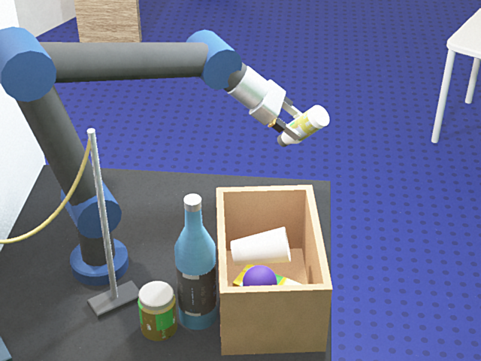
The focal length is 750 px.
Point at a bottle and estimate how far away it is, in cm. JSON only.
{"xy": [306, 125], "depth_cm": 166.0}
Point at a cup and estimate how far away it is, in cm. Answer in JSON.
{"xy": [261, 248], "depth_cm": 148.0}
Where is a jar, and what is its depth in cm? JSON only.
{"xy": [157, 310], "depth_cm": 141.0}
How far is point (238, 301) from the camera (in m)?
1.349
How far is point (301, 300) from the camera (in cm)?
135.4
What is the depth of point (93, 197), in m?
1.468
